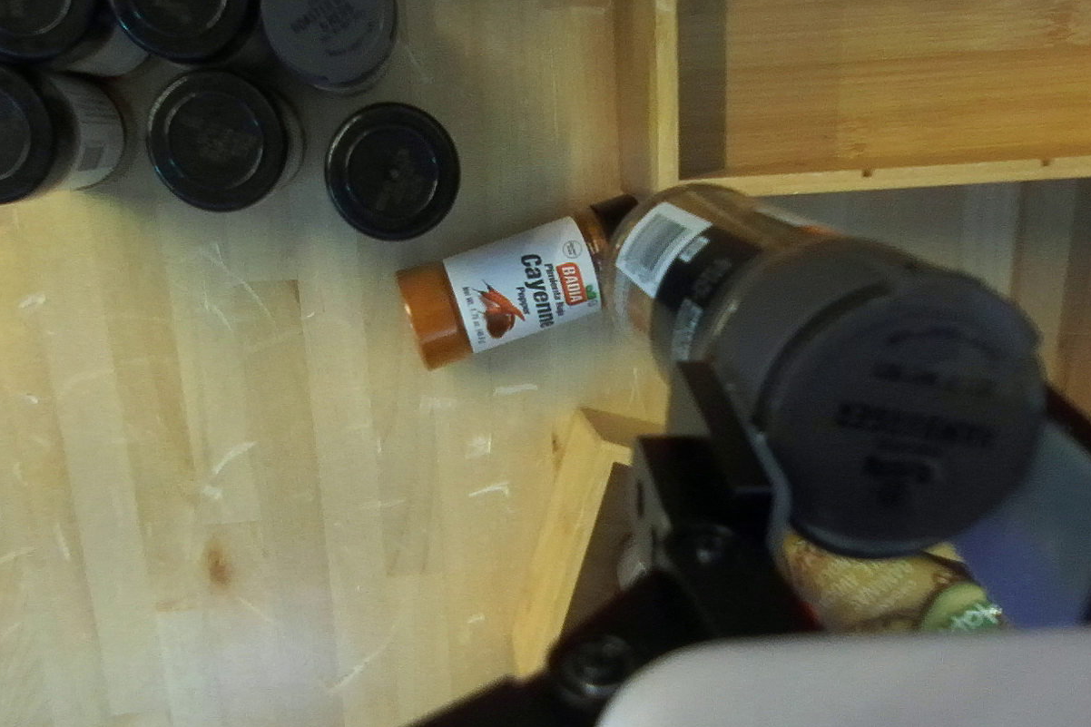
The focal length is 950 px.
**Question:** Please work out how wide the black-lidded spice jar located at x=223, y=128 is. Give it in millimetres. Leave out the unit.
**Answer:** 47

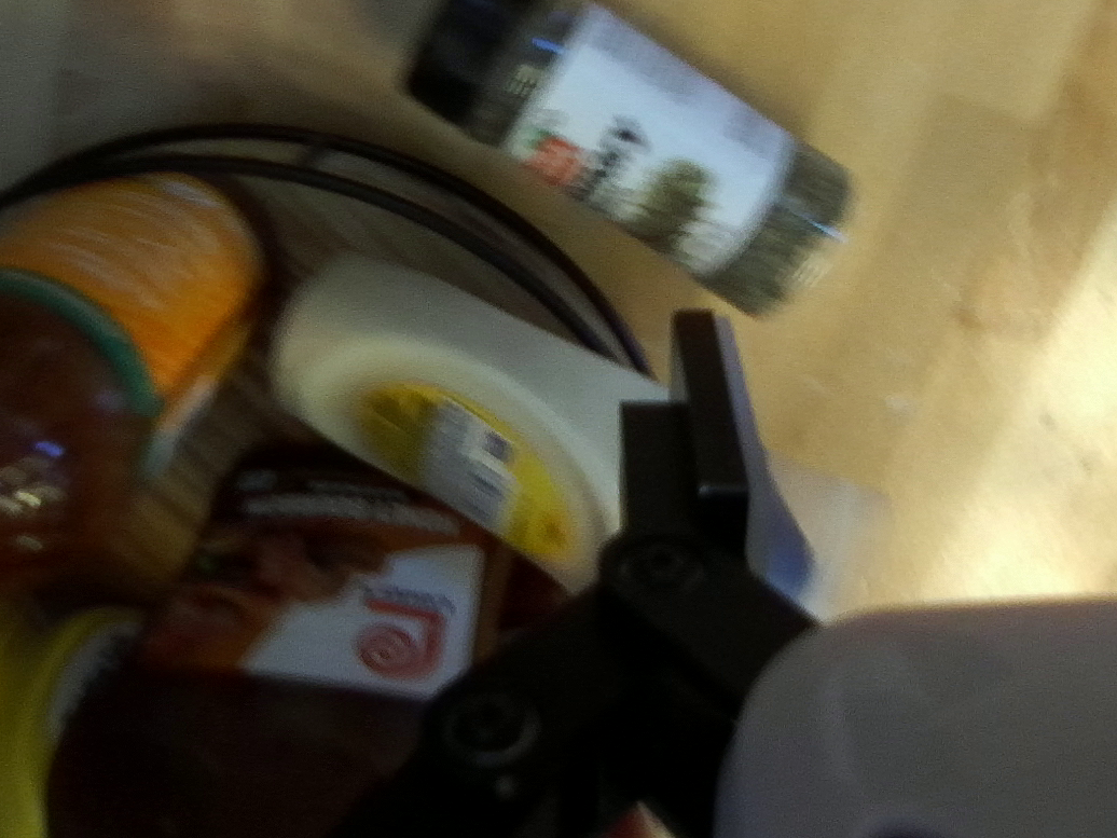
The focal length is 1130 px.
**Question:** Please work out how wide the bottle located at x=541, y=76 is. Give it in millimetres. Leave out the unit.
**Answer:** 40

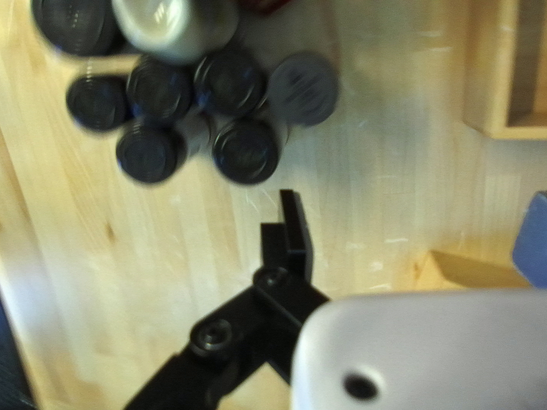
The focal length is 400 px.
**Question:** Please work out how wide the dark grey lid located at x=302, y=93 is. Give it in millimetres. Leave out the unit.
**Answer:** 41

